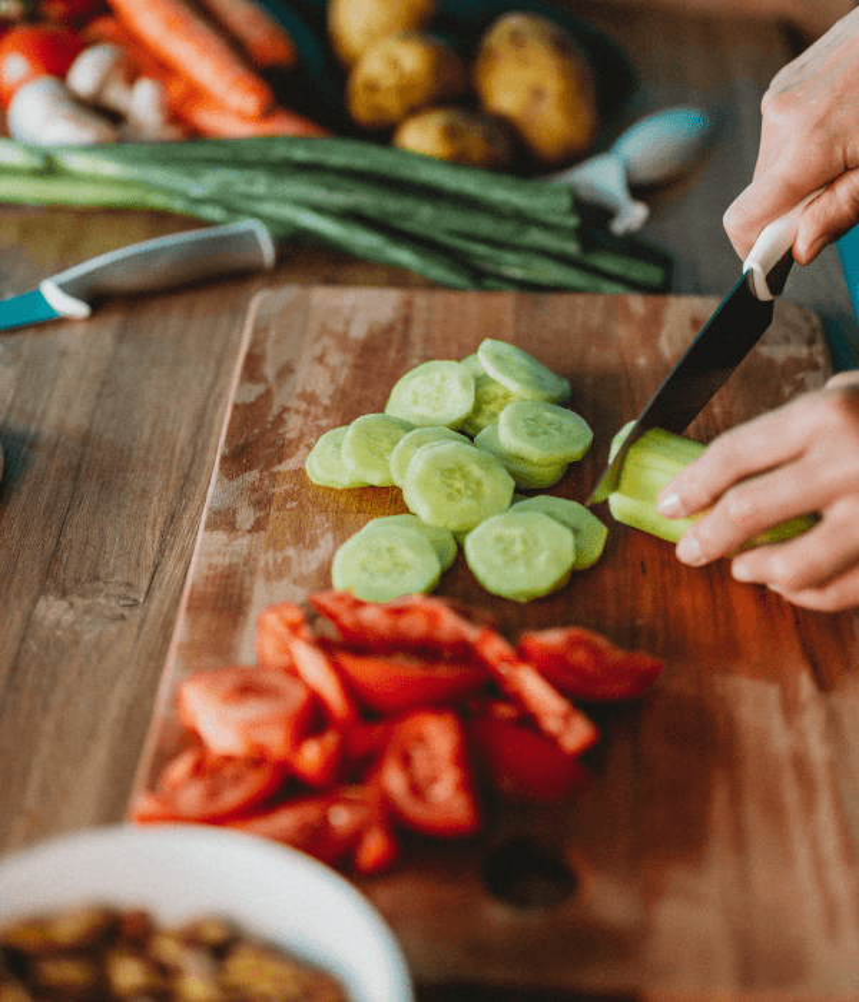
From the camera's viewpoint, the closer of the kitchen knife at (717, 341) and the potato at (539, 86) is the kitchen knife.
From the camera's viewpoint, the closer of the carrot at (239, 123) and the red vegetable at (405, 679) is the red vegetable.
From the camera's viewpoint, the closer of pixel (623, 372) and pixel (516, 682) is pixel (516, 682).
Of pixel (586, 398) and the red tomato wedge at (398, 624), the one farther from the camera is pixel (586, 398).
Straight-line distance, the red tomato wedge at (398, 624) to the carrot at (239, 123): 381 mm.
